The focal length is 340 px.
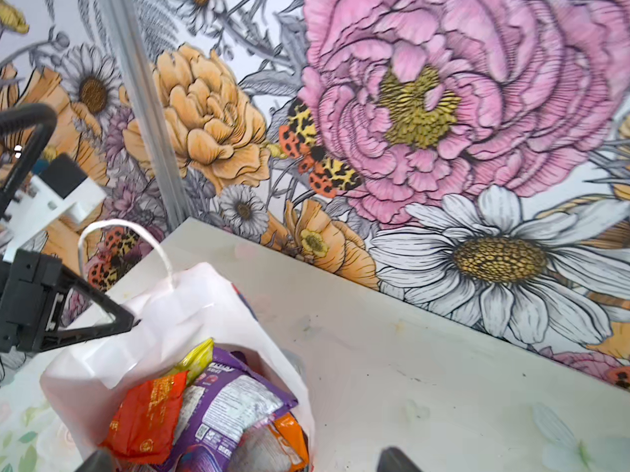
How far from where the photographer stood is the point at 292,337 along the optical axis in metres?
0.56

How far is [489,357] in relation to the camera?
0.56m

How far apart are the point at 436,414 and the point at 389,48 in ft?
1.45

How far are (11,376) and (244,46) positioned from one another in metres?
0.67

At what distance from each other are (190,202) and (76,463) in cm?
54.8

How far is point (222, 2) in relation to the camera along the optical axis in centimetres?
49.3

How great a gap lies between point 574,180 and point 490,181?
74mm

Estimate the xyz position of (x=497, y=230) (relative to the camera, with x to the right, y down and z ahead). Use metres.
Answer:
(0.229, -0.002, 0.502)

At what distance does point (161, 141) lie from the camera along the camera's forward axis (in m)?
0.68

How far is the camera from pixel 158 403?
0.29 meters

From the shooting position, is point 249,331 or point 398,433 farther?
point 398,433

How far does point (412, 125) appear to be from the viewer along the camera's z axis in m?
0.48

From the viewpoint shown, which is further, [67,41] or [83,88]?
[83,88]

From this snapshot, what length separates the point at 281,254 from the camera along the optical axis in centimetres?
70.3

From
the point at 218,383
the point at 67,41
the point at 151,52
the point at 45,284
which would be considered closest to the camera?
the point at 45,284

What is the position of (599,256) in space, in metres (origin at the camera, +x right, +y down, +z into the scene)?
(0.320, 0.028, 0.468)

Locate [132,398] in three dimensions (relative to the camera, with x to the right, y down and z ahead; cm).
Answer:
(-17.8, 15.0, 28.6)

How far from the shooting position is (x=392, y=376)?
520 millimetres

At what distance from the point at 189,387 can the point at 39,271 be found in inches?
7.66

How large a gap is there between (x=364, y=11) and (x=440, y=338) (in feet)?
1.45

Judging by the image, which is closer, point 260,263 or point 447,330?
point 447,330

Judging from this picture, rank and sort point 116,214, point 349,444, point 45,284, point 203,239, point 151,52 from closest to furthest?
point 45,284, point 349,444, point 151,52, point 116,214, point 203,239

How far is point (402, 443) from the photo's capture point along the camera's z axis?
45.1 centimetres
